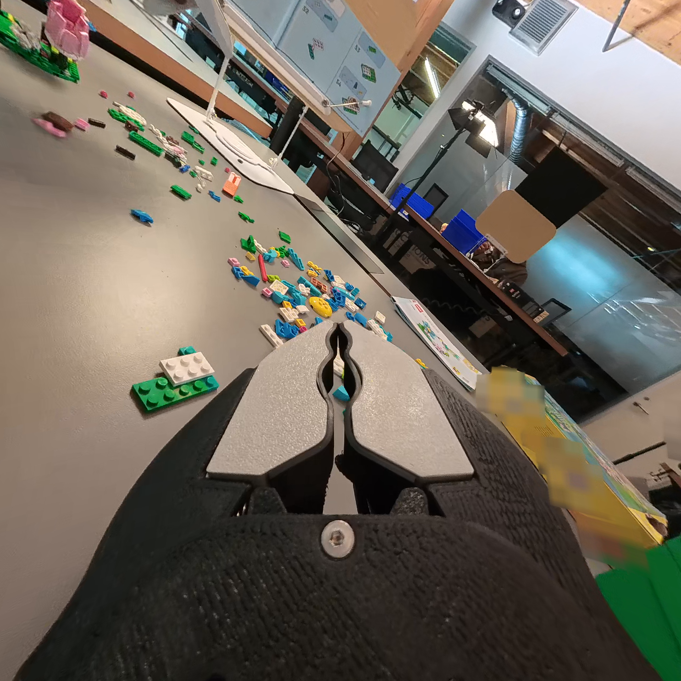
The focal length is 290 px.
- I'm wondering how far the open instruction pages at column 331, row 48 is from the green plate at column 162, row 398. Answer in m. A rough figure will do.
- The distance from the green plate at column 162, row 398 to the open instruction pages at column 331, row 48 is 0.63 m.
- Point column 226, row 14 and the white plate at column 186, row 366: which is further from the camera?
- Of point column 226, row 14 and the white plate at column 186, row 366, the one sitting further away is point column 226, row 14.
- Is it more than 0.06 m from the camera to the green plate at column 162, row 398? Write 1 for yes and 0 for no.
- 1
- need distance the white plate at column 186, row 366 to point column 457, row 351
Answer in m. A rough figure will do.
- The estimated distance from point column 457, row 351 to the white plate at column 186, row 366 is 0.52 m.
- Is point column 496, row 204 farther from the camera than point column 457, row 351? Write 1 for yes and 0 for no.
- 1
